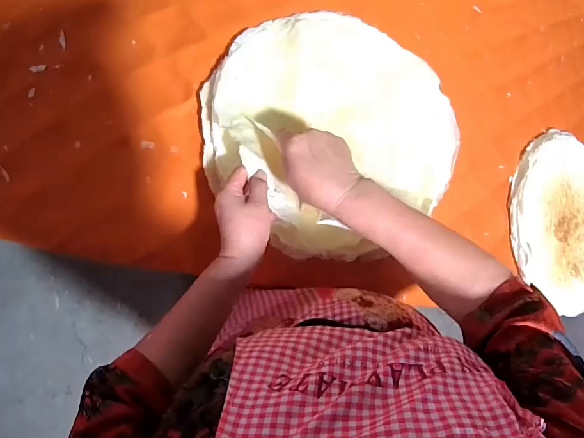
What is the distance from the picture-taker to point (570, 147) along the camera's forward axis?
70.7 centimetres

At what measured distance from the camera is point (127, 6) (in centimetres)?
52.3

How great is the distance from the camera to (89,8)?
51.0 centimetres

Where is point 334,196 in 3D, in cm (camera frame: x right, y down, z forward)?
(4.4, -2.3, 40.8)

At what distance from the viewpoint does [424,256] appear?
1.252 feet

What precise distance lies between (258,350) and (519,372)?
0.728ft

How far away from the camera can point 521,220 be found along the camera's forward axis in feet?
2.18

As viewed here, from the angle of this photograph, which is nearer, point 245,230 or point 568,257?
point 245,230

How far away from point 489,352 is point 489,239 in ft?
1.31

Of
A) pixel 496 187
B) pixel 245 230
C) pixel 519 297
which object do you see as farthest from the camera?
pixel 496 187

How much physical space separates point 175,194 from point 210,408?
1.089 feet

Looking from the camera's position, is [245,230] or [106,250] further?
[106,250]

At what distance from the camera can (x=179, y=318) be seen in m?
0.40

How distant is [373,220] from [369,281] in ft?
0.86

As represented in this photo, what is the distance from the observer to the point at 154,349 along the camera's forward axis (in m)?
0.37

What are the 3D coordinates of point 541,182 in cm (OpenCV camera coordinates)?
(50.8, -7.5, 68.0)

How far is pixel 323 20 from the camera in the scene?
0.57 meters

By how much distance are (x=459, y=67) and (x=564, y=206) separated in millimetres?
377

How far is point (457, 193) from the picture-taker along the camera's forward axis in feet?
2.17

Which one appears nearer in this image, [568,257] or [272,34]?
[272,34]

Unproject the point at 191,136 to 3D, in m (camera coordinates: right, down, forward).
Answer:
(-0.143, -0.117, 0.537)

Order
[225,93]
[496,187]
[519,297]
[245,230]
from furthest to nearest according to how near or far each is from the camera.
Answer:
[496,187], [225,93], [245,230], [519,297]

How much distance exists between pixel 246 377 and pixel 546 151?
2.432ft
